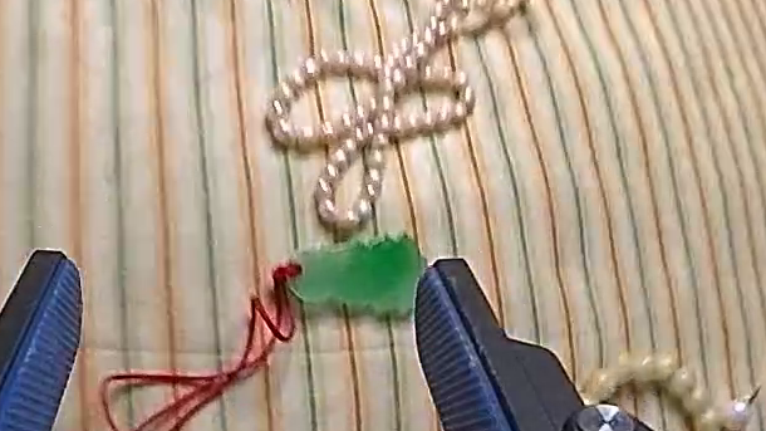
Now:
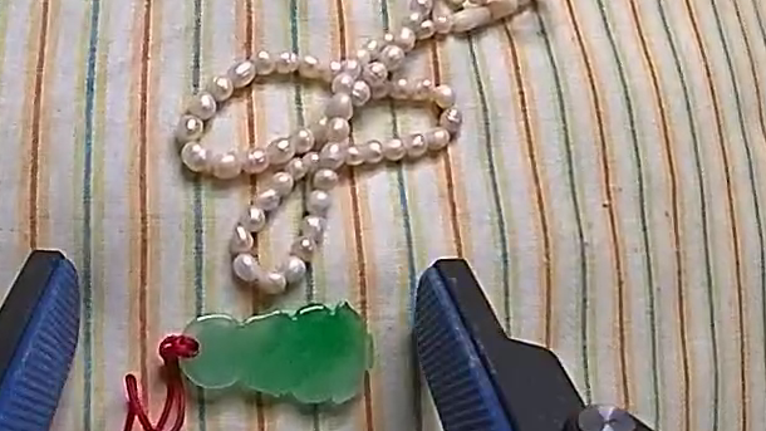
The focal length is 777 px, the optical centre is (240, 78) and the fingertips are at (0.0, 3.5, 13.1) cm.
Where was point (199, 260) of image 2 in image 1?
[293, 207]
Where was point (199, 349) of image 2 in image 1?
[302, 272]
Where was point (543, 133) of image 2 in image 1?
[538, 107]
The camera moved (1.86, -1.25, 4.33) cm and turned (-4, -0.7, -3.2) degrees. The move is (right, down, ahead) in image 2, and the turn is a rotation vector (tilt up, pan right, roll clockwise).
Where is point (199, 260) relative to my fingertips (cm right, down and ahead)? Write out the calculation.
In image 1: (293, 207)
Lens distortion: small
With the camera's turn undone = (293, 207) rotated by (4, 0.7, 3.2) degrees = (296, 155)
Disparity in y = 155 - 260 = -105 px
Pixels from centre = 155 - 78 = 77 px
Depth = (focal length * move down - pixels from centre * move ahead) / disparity = (777 * (-1.25) - 77 * 4.33) / (-105) = (-971.25 - 333.41) / (-105) = -1304.66 / (-105) = 12.4 cm
Right of the camera = (x - centre x) * depth / focal length = (199 - 240) * 12.4 / 777 = -0.7 cm
Down from the camera = (y - centre y) * depth / focal length = (260 - 78) * 12.4 / 777 = 2.9 cm
Offset = (right, down, depth) - fingertips = (-0.7, 2.9, 12.4) - (0.0, 3.5, 13.1) = (-0.7, -0.6, -0.7) cm
Between the fingers? yes
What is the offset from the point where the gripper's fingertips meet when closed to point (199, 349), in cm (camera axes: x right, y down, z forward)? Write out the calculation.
In image 1: (302, 272)
Lens distortion: small
With the camera's turn undone = (302, 272) rotated by (4, 0.7, 3.2) degrees = (301, 219)
Disparity in y = 219 - 349 = -130 px
Pixels from centre = 219 - 78 = 141 px
Depth = (focal length * move down - pixels from centre * move ahead) / disparity = (777 * (-1.25) - 141 * 4.33) / (-130) = (-971.25 - 610.53) / (-130) = -1581.78 / (-130) = 12.2 cm
Right of the camera ≈ -0.7 cm
Down from the camera ≈ 4.5 cm
Offset = (right, down, depth) - fingertips = (-0.7, 4.5, 12.2) - (0.0, 3.5, 13.1) = (-0.7, 1.0, -0.9) cm
Between the fingers? yes
